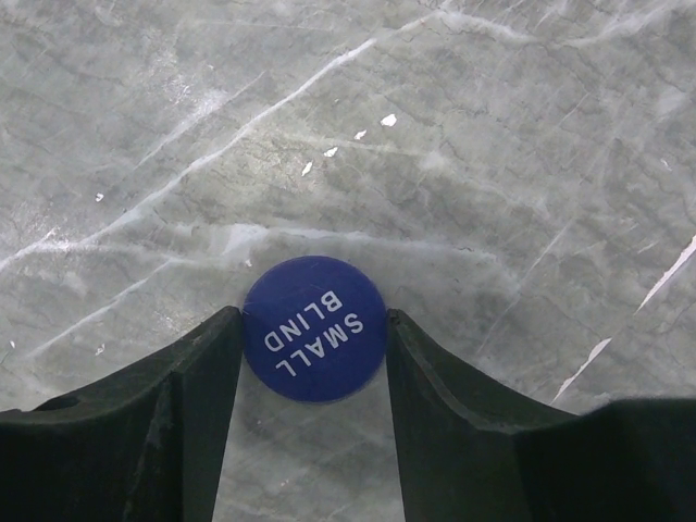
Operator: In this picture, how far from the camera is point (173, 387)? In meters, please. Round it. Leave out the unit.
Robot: 0.08
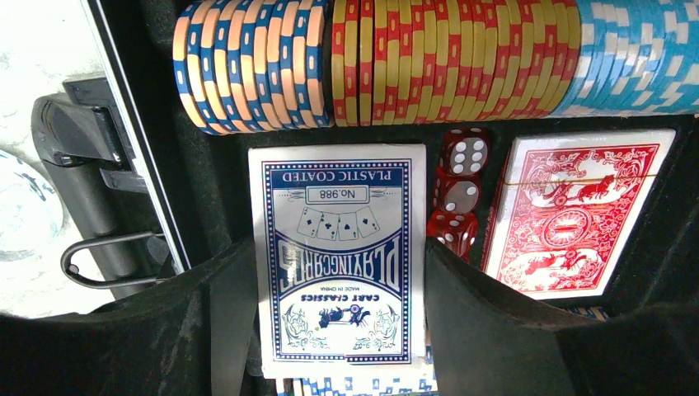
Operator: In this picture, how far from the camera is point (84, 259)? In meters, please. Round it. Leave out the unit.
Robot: 0.18
